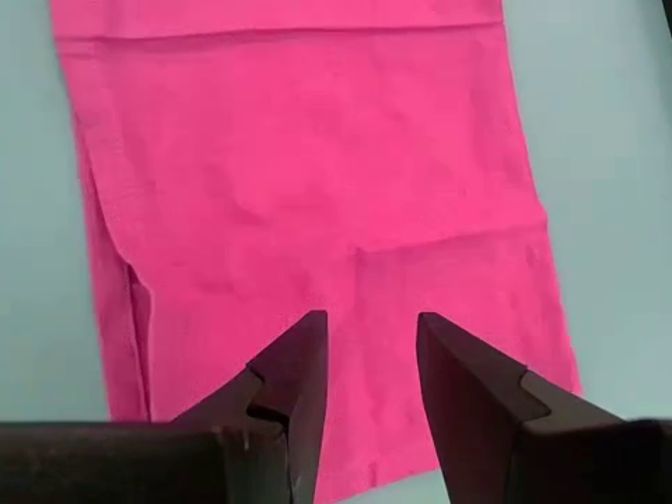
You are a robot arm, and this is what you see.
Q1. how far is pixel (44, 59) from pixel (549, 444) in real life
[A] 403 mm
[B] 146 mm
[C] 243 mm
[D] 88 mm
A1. C

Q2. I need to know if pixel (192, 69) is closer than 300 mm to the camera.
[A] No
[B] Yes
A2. B

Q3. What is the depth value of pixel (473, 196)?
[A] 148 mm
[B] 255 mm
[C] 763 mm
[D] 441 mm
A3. B

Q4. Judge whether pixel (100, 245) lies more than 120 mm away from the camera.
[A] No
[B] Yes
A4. B

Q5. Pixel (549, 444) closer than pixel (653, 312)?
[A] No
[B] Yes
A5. B

